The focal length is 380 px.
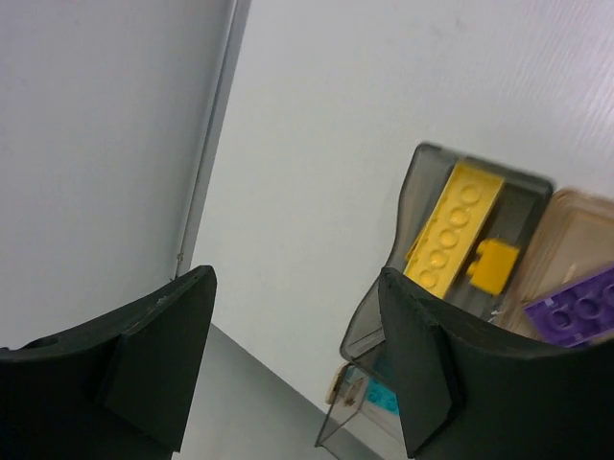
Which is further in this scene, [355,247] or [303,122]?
[303,122]

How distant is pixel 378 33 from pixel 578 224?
0.698 feet

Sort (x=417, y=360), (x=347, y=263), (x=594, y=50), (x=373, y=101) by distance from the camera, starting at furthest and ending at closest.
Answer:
(x=347, y=263)
(x=373, y=101)
(x=594, y=50)
(x=417, y=360)

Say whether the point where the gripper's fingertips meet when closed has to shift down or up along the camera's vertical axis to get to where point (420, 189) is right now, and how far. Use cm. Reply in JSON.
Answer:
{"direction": "up", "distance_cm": 4.7}

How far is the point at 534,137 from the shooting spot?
0.250m

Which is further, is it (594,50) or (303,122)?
(303,122)

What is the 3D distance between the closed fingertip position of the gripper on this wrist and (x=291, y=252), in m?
0.230

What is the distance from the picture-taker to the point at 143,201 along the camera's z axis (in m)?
0.468

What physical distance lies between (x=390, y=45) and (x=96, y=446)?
325mm

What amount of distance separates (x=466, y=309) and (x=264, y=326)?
21.3 cm

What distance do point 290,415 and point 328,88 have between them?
364 mm

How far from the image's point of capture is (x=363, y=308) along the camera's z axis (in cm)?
27.0

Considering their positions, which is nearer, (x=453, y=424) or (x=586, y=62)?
(x=453, y=424)

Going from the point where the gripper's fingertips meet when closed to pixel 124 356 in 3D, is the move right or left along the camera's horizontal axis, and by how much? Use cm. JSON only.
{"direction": "left", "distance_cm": 3.4}

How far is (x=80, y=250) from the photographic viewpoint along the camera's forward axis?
432mm

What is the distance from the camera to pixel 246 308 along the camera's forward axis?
420 millimetres

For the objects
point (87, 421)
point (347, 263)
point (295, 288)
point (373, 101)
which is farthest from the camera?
point (295, 288)

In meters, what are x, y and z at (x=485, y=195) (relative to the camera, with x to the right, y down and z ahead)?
(0.113, -0.025, 0.239)

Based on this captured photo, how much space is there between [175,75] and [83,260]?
0.799 feet

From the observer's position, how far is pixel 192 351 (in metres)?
0.125

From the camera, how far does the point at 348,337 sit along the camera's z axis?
27.0 cm

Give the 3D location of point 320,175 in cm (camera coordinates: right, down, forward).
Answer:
(1.1, -5.6, 35.3)

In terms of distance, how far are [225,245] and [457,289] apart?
0.260 meters

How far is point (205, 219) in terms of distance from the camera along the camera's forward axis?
454 millimetres

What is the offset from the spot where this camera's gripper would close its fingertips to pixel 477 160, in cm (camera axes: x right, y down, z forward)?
(10.2, -5.9, 6.5)

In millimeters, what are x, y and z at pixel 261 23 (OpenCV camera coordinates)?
(-50, -220, 387)

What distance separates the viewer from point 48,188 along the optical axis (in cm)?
38.4
